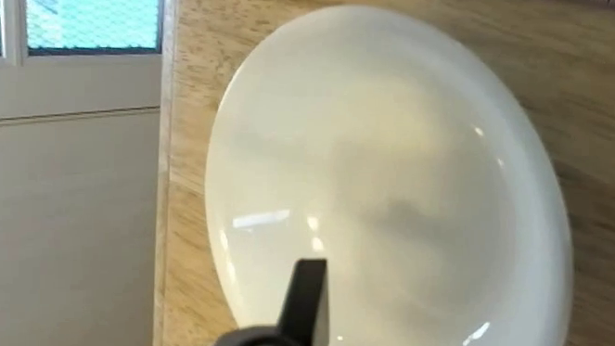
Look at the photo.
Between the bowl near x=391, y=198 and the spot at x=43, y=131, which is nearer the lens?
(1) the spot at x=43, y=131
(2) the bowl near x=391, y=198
2
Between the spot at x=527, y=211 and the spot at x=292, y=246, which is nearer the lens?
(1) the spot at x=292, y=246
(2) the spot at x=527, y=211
2
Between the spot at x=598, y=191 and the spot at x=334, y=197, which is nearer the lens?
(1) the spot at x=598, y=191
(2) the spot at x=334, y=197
1
